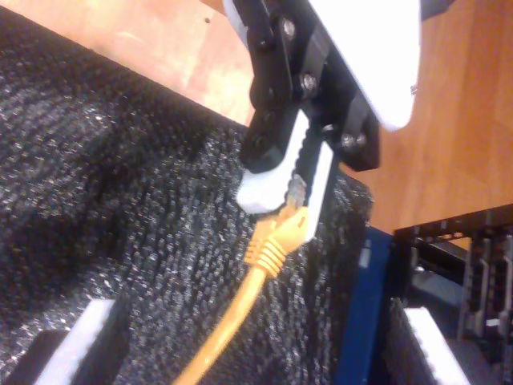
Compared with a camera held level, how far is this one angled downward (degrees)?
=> 61°.
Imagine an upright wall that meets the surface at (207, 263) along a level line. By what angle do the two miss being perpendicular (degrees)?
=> 0°.
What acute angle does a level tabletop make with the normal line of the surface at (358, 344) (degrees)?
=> 86°.
